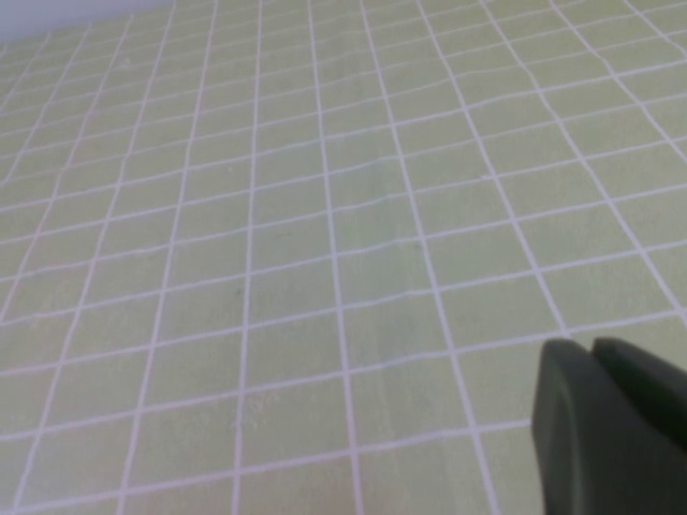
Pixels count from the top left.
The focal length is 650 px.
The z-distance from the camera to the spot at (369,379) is 30.0 centimeters.
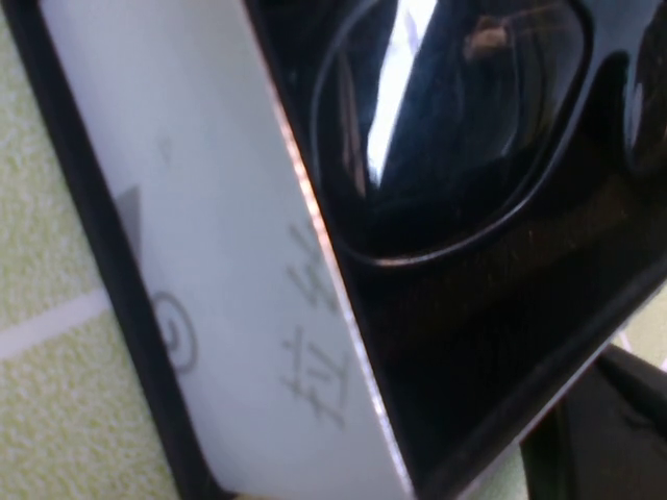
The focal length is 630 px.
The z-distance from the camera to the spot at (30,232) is 7.7 centimeters.
